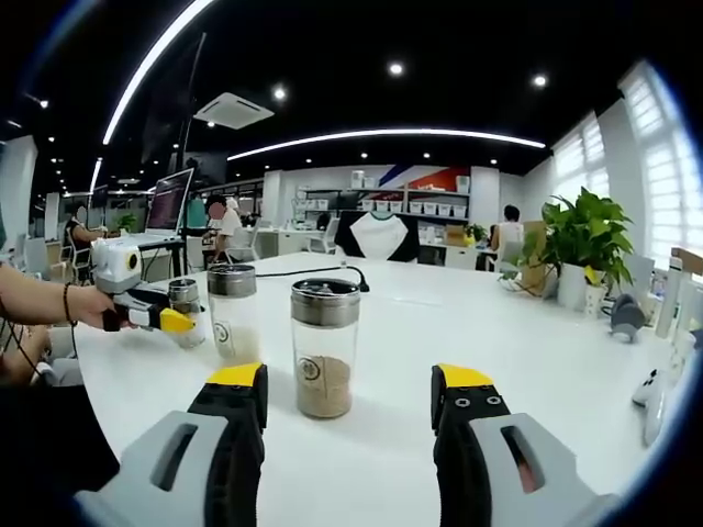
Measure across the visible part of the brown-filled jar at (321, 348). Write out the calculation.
Real span ≈ 4.8 cm
Edges: (293, 348), (355, 348)
Apparent span = 355 - 293 = 62 px
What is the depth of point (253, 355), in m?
0.221
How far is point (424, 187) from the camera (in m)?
4.872
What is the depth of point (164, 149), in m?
3.031
